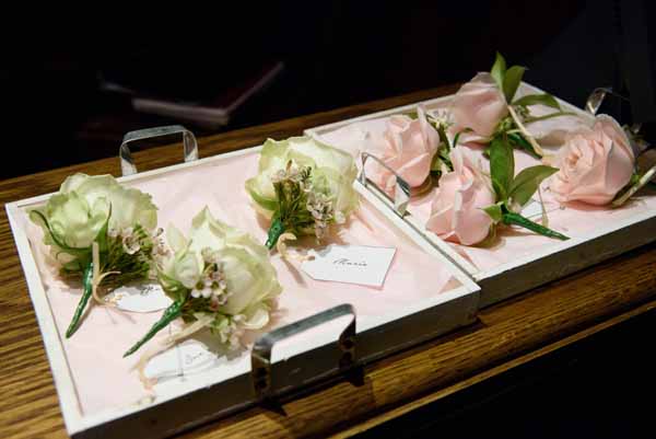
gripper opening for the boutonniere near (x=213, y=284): 7.0 centimeters.
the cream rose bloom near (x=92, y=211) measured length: 6.9 centimeters.
